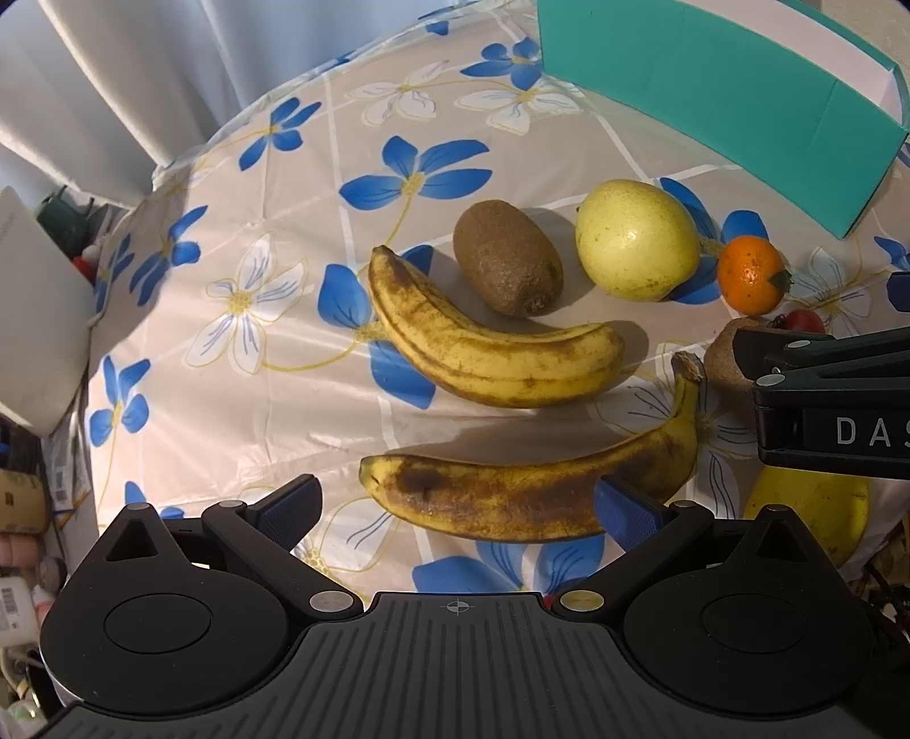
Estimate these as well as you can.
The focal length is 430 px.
(1) Where would the kiwi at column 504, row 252 be in the camera's coordinate system (x right, y down, z forward)? Give x, y, z in millimeters.
Solution: (23, -58, 194)
